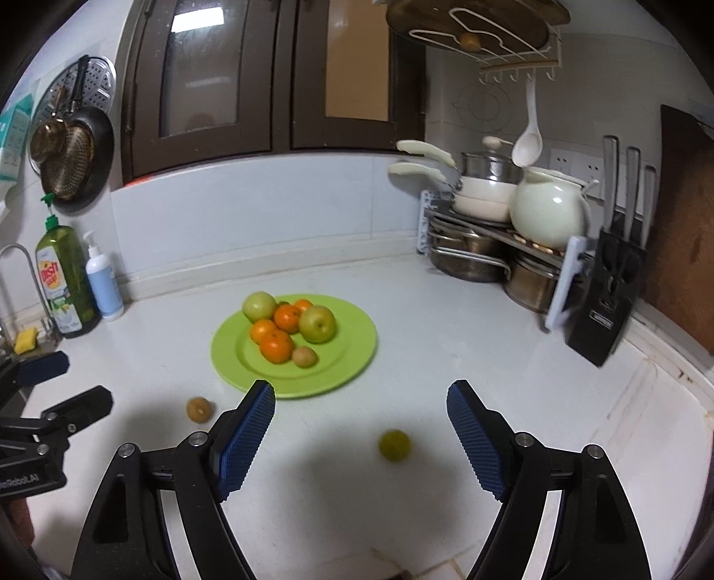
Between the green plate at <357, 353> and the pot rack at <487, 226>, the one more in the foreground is the green plate.
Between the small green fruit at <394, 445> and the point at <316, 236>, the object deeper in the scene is the point at <316, 236>.
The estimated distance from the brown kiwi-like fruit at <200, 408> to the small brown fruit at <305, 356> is 13 centimeters.
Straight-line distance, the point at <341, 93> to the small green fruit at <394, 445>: 70 centimeters.
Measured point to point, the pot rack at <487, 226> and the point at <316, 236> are 37 centimeters apart.
